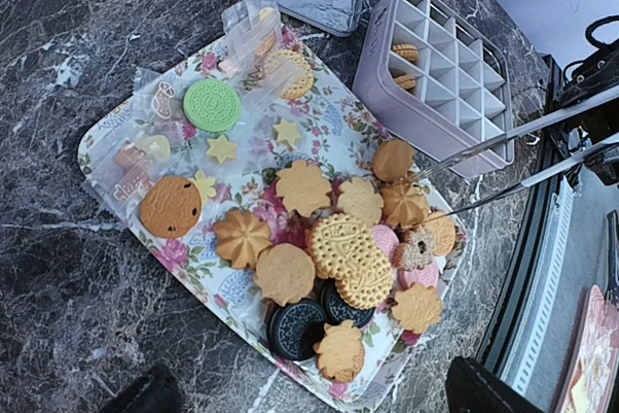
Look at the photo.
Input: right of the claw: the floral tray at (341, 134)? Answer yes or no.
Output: yes
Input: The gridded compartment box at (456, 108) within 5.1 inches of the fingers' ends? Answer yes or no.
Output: no
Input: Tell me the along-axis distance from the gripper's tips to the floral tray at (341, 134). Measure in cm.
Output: It's 24.0 centimetres.
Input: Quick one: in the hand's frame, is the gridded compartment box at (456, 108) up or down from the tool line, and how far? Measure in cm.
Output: In the tool frame, the vertical correction needed to align with the gridded compartment box at (456, 108) is 3.7 centimetres up.
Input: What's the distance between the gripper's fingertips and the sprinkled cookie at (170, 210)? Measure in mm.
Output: The fingertips are 165 millimetres from the sprinkled cookie at (170, 210).
